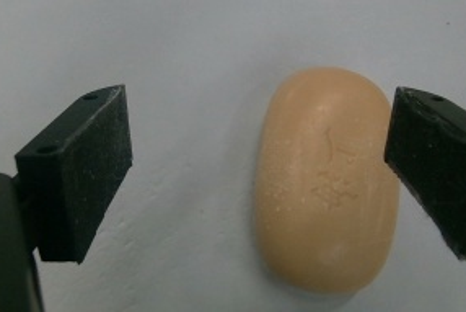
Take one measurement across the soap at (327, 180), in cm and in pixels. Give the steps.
True size ≈ 9.0 cm
Endpoints: (318, 291), (336, 70)
Size in pixels = √((336 − 318)² + (291 − 70)²) = 222 px
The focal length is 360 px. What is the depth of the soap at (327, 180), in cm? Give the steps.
Depth = focal length × true size ÷ size in pixels = 360 × 9.0 ÷ 222 = 14.6 cm
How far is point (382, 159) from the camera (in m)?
0.141
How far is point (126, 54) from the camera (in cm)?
17.5
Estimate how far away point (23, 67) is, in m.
0.172
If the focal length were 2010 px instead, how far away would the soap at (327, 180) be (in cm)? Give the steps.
Depth = focal length × true size ÷ size in pixels = 2010 × 9.0 ÷ 222 = 81.5 cm
